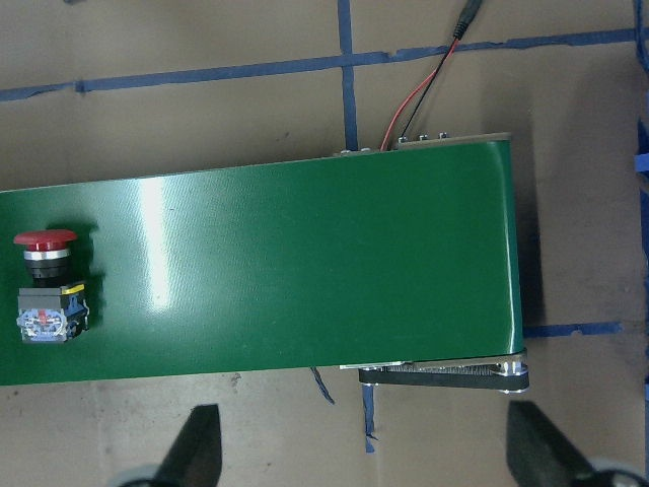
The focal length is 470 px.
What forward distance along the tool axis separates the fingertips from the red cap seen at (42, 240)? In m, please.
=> 0.178
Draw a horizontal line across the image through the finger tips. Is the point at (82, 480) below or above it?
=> Below.
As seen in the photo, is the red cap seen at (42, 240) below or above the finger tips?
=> Above.
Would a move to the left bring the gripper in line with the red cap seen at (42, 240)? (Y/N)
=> Y.
